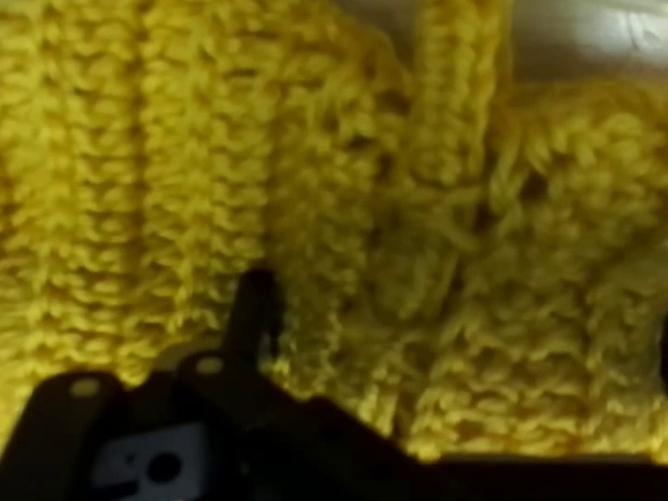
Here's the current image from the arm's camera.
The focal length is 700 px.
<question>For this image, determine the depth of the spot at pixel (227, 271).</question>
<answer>0.147m</answer>
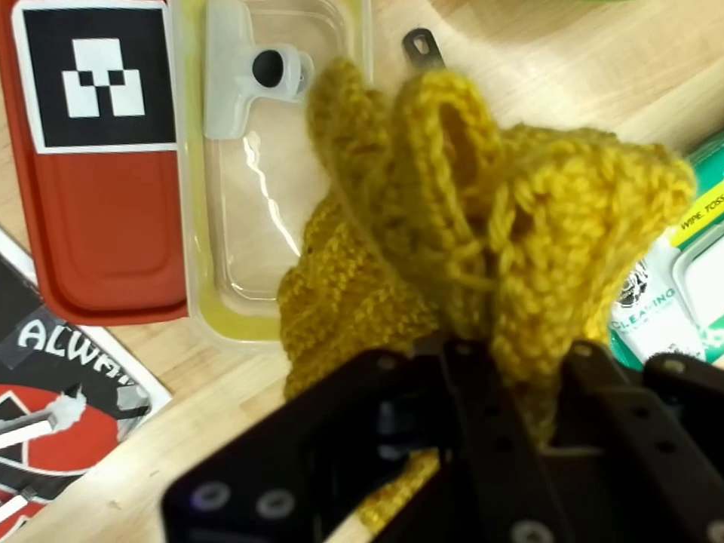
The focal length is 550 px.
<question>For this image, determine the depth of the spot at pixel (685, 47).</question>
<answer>0.393m</answer>
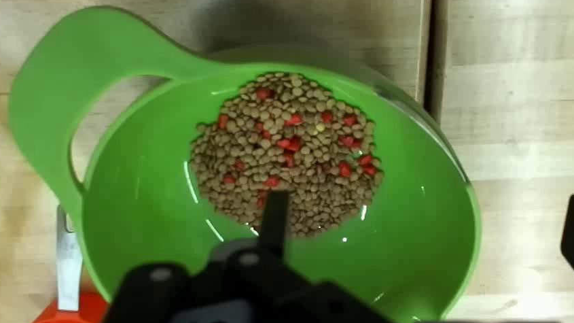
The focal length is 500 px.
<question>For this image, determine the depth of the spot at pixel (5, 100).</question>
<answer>0.302m</answer>
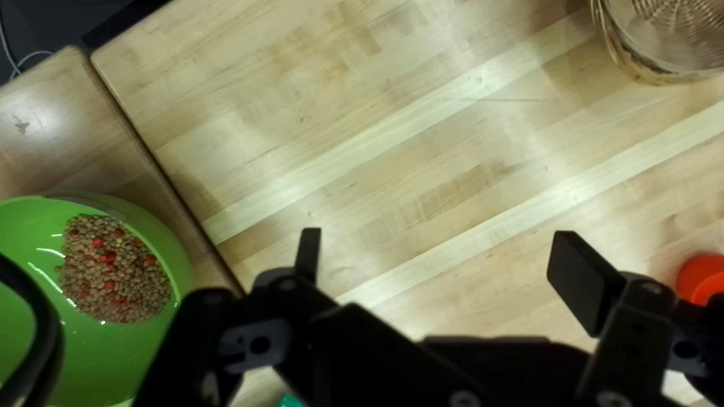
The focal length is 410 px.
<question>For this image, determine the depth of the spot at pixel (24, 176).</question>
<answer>0.387m</answer>
